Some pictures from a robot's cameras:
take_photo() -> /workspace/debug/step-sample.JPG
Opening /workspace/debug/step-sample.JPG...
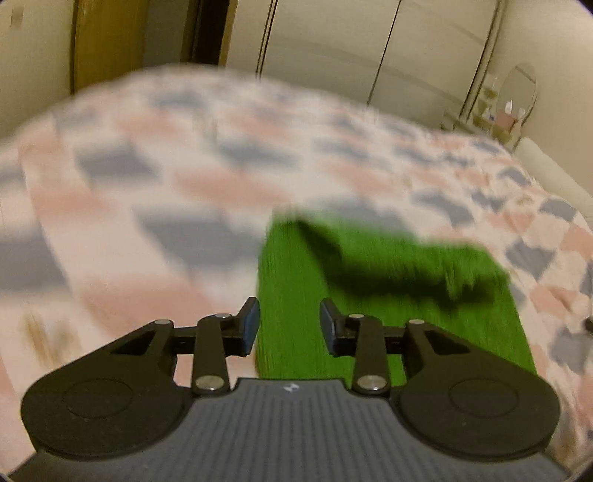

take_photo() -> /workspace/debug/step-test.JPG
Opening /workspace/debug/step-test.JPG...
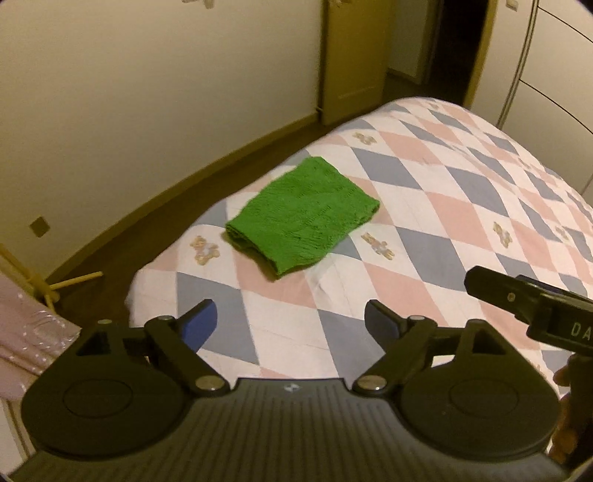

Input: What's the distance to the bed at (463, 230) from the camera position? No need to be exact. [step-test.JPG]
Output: Approx. 0.58 meters.
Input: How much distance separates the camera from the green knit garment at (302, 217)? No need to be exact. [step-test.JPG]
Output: Approx. 0.53 meters.
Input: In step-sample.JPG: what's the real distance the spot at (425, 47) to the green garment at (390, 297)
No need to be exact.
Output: Approx. 2.21 meters.
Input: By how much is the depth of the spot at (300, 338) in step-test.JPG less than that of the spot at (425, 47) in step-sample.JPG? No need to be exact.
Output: 1.17 meters.
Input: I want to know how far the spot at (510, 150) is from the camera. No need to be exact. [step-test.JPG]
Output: Approx. 0.85 meters.
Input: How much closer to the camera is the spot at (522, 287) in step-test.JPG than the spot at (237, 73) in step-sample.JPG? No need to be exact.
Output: 1.75 meters.
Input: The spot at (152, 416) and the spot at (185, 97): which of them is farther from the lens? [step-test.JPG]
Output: The spot at (185, 97).
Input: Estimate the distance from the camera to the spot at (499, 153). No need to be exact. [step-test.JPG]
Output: Approx. 0.82 meters.
